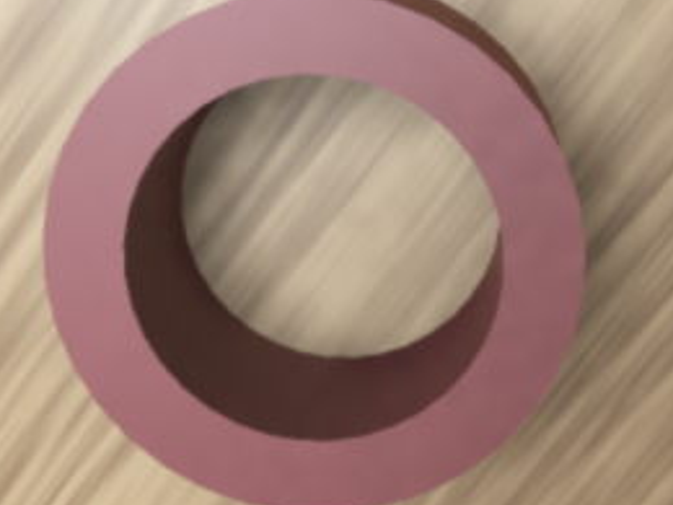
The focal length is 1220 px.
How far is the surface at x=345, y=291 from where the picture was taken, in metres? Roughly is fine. ~0.30 metres
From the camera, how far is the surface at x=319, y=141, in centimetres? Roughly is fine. ~29 centimetres
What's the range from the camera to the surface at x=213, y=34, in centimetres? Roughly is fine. ~24 centimetres
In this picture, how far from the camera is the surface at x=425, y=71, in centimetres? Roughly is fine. ~23 centimetres
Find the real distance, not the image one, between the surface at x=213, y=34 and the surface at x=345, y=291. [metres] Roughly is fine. ~0.08 metres
